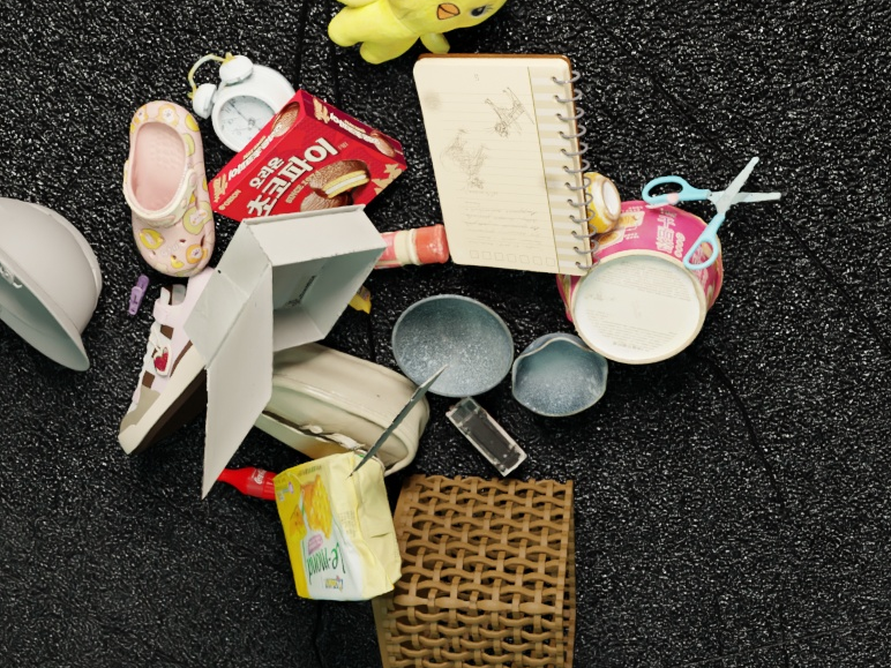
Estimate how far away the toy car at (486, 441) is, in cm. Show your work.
Edges: (456, 403), (517, 468)
Real span across the view ~ 10.8 cm
Span in pixels = sqrt((517 - 456)**2 + (468 - 403)**2) = 89 px
Focal length ~ 1060 px
Distance from the camera = focal length * real span / span in pixels = 1060 * 10.8 / 89 = 128.6 cm
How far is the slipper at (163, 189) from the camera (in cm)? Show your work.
Edges: (152, 101), (179, 277)
Real span across the view ~ 19.0 cm
Span in pixels = sqrt((179 - 152)**2 + (277 - 101)**2) = 178 px
Distance from the camera = focal length * real span / span in pixels = 1060 * 19.0 / 178 = 113.1 cm
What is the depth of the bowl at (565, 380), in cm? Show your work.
Edges: (511, 373), (608, 373)
Real span across the view ~ 11.0 cm
Span in pixels = 608 - 511 = 97 px
Distance from the camera = focal length * real span / span in pixels = 1060 * 11.0 / 97 = 120.2 cm
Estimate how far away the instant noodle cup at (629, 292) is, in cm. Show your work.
Edges: (704, 221), (590, 347)
Real span across the view ~ 17.9 cm
Span in pixels = sqrt((704 - 590)**2 + (347 - 221)**2) = 170 px
Distance from the camera = focal length * real span / span in pixels = 1060 * 17.9 / 170 = 111.6 cm
